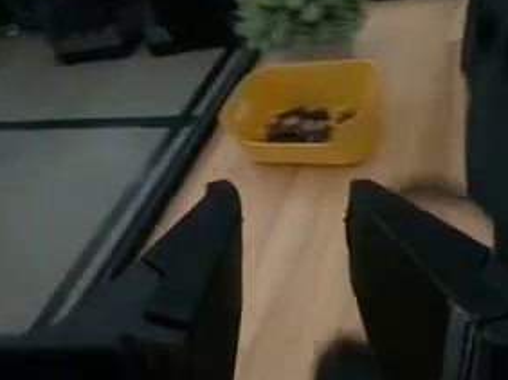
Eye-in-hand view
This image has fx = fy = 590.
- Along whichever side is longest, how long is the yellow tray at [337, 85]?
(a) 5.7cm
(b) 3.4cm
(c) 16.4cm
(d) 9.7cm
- (c)
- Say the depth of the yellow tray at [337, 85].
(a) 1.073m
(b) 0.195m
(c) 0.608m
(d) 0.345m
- (c)
